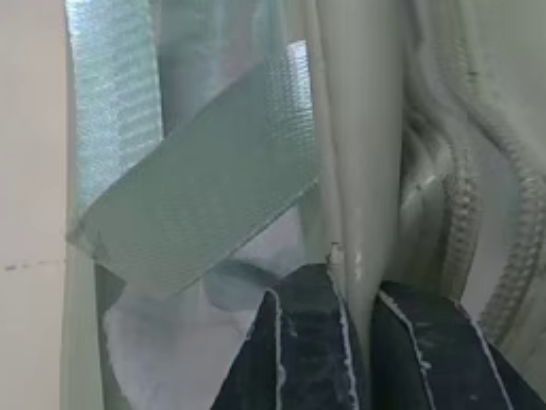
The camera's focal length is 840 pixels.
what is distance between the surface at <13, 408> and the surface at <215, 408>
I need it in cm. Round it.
17
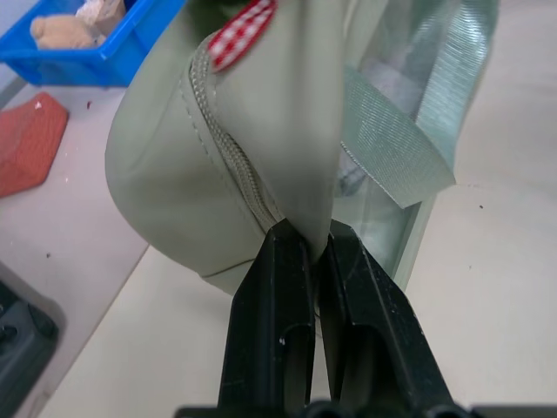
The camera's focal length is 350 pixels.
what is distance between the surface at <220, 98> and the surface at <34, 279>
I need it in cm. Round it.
32
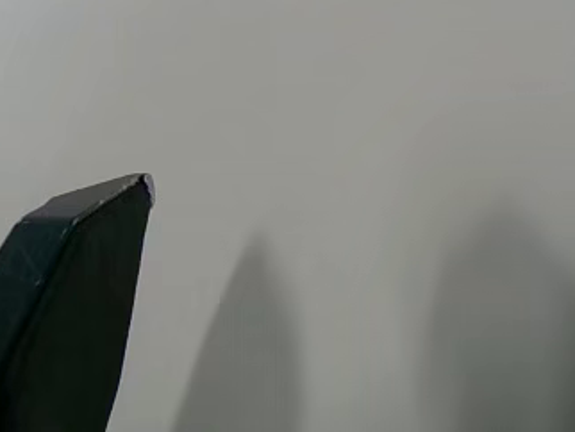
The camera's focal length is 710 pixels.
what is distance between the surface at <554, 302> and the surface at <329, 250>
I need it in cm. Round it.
4
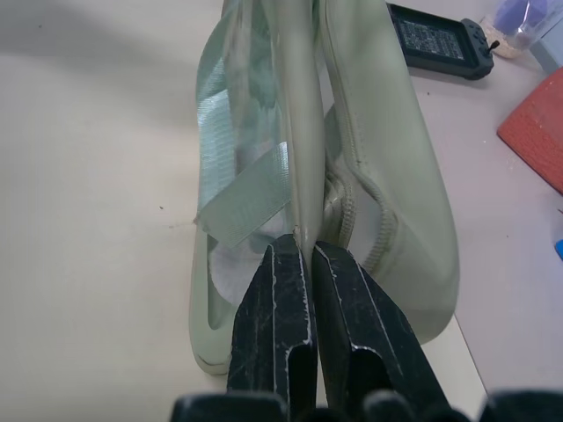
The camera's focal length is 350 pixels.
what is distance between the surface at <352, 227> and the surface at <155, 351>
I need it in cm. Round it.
16
